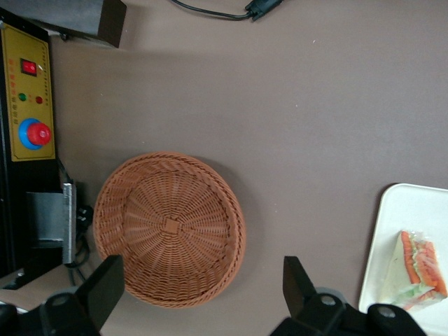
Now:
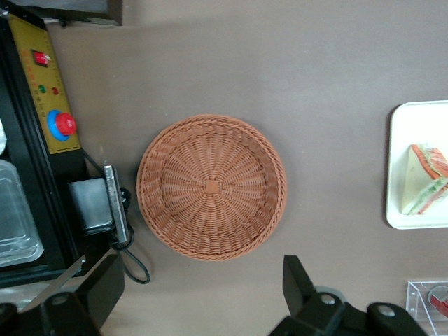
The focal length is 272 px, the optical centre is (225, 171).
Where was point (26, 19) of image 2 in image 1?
[24, 30]
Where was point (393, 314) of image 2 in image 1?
on the gripper
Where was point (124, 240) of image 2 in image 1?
[69, 261]
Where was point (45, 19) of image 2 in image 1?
[49, 31]
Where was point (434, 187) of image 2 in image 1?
[412, 292]
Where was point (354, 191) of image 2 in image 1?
[327, 267]
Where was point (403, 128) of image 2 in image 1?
[394, 210]
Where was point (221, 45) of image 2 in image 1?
[210, 84]
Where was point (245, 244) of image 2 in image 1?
[191, 297]
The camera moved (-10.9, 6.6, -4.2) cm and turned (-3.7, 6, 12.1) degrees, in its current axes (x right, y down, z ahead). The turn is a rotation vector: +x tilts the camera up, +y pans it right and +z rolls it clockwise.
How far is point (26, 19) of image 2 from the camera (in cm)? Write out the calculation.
Match in image 1: (24, 30)
Lens distortion: small
With the camera's turn undone = (24, 30) rotated by (3.7, -6, -12.1) degrees = (-64, 47)
Parallax in x = -64 - 26 = -90 px
Pixels from centre = -64 - 225 = -289 px
Depth = (focal length * move right - pixels from centre * move ahead) / parallax = (272 * (-10.9) - (-289) * (-4.2)) / (-90) = (-2964.8 - 1213.8) / (-90) = -4178.6 / (-90) = 46.4 cm
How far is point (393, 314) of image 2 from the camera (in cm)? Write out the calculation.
Match in image 1: it moves with the camera, so can't triangulate
Estimated depth ≈ 9.2 cm
